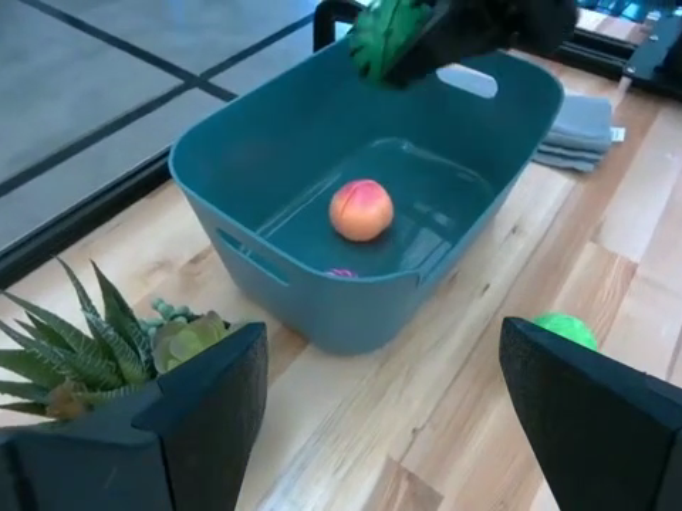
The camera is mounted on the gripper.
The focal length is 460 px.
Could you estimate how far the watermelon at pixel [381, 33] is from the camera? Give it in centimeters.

30.2

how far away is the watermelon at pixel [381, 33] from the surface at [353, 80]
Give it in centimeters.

13.6

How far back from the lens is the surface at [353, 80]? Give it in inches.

17.1

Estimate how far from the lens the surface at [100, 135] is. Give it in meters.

1.782

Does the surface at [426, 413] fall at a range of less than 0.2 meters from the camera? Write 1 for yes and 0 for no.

0

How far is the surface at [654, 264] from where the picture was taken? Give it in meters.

0.399

